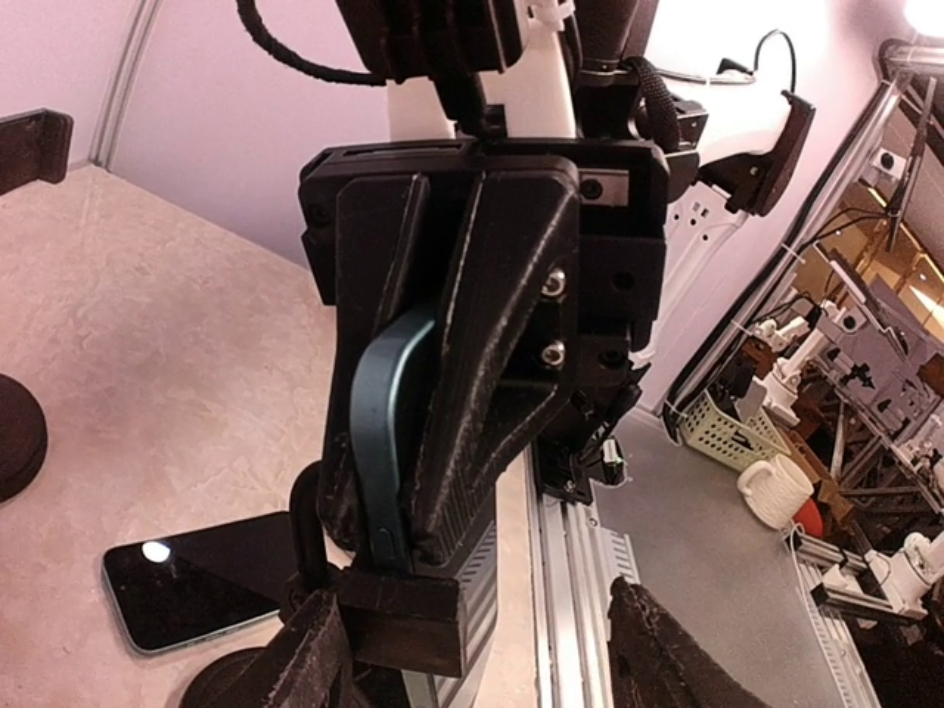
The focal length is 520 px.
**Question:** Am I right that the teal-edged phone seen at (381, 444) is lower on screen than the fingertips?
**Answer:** No.

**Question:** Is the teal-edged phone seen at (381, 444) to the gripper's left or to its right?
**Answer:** Left, that's it.

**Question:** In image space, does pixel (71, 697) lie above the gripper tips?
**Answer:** No.

